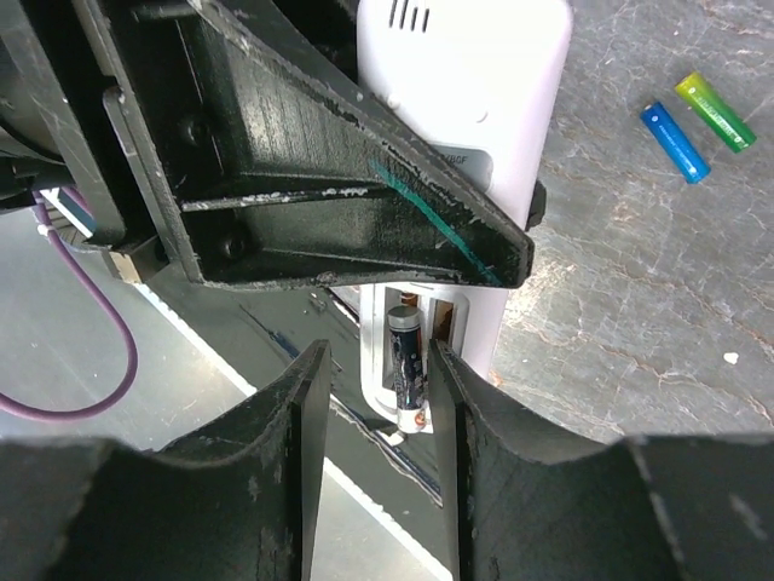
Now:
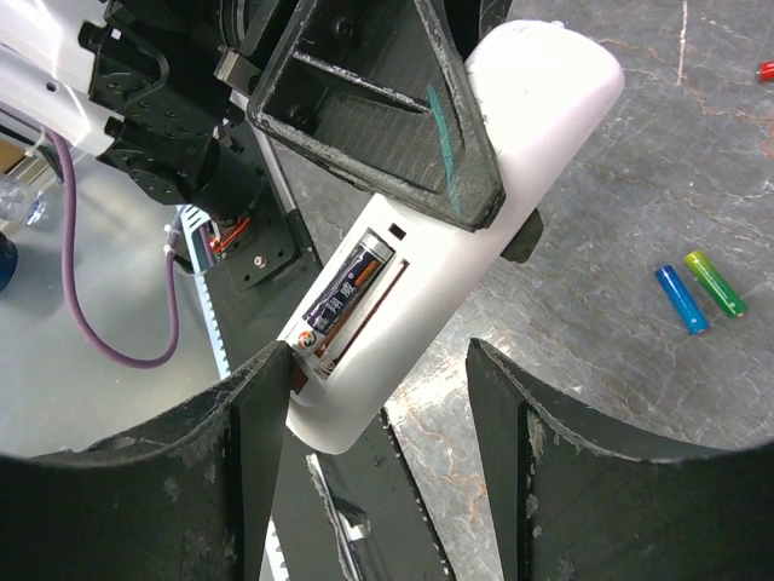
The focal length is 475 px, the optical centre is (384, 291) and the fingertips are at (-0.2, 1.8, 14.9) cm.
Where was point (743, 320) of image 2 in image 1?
[748, 149]
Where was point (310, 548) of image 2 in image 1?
[360, 461]
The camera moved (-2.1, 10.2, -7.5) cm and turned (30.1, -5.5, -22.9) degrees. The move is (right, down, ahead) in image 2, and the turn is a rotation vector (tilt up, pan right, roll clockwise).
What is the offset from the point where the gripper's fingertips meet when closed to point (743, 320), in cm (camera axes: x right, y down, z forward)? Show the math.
In image 1: (748, 149)
Lens distortion: small
Without the rotation = (748, 149) rotated by (-30.1, 5.5, 22.9) degrees = (833, 588)
Shift in y = 588 - 320 = 268 px
Pixels from centre = 588 - 291 = 297 px
Depth = (focal length * move down - pixels from centre * move ahead) / shift = (475 * 10.2 - 297 * (-7.5)) / 268 = (4845 - (-2227.5)) / 268 = 7072.5 / 268 = 26.4 cm
Right of the camera ≈ 20.2 cm
Down from the camera ≈ 1.6 cm
Offset = (right, down, depth) - fingertips = (20.2, 1.6, 26.4) - (-0.2, 1.8, 14.9) = (20.4, -0.2, 11.5) cm
Would the fingertips close on that exact spot? no
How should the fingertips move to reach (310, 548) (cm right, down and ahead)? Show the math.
In image 1: (360, 461)
Lens distortion: small
Without the rotation = (360, 461) rotated by (-30.1, 5.5, 22.9) degrees = (249, 811)
Shift in y = 811 - 548 = 263 px
Pixels from centre = 811 - 291 = 520 px
Depth = (focal length * move down - pixels from centre * move ahead) / shift = (475 * 10.2 - 520 * (-7.5)) / 263 = (4845 - (-3900)) / 263 = 8745 / 263 = 33.3 cm
Right of the camera ≈ -5.3 cm
Down from the camera ≈ 18.3 cm
Offset = (right, down, depth) - fingertips = (-5.3, 18.3, 33.3) - (-0.2, 1.8, 14.9) = (-5.1, 16.5, 18.4) cm
Would the fingertips close on that exact spot? no
